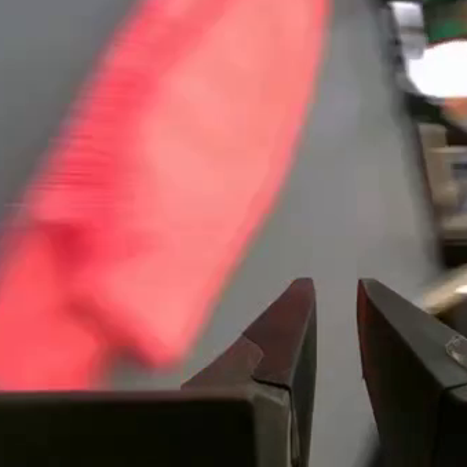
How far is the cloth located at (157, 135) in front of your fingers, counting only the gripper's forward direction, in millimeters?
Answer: 108 mm
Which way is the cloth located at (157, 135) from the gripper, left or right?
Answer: Left
